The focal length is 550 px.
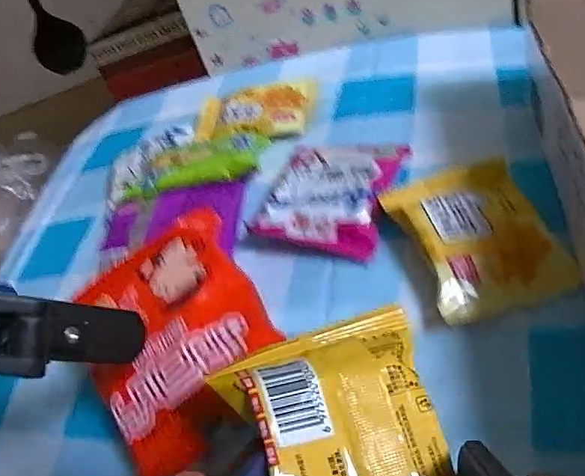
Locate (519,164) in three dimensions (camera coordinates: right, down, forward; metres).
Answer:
(0.123, -0.043, 0.286)

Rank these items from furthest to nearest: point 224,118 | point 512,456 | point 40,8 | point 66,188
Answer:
1. point 40,8
2. point 66,188
3. point 224,118
4. point 512,456

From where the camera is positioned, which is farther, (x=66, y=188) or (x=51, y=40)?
(x=51, y=40)

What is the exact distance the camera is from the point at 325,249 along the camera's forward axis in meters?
0.28

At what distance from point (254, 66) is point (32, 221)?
226 millimetres

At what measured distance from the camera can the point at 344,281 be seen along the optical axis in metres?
0.26

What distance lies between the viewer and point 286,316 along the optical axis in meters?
0.26

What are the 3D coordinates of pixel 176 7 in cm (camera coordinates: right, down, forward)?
(-14.5, -28.0, 62.3)

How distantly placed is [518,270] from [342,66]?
0.25 metres

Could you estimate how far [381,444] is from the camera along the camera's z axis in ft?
0.43

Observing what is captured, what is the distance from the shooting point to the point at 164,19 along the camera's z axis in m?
0.64

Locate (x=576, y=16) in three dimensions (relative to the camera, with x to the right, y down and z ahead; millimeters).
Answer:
(154, -131, 269)

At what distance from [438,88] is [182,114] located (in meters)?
0.21

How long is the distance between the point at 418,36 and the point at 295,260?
9.70 inches

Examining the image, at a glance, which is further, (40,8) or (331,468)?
(40,8)

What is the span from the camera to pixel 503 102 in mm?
332

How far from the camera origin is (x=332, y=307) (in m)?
0.25

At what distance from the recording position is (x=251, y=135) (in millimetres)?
352

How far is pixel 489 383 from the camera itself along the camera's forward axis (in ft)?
0.67

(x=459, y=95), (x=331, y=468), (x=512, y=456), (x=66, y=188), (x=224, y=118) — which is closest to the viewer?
(x=331, y=468)

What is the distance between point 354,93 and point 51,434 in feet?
0.96

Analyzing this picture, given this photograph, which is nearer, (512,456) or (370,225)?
(512,456)

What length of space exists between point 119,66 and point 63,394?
517 millimetres
